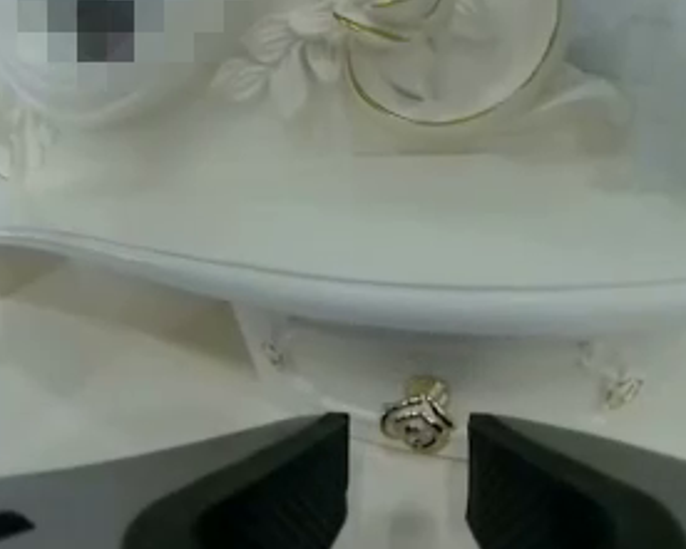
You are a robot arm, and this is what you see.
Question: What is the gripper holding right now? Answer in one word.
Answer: Nothing

Question: Straight-line distance, the spot near column 341, row 254 to the surface at column 635, row 48? Answer in meters. Answer in JSON.
Answer: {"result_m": 0.17}

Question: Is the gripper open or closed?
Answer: Open

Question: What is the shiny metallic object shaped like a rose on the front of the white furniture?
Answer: A drawer knob

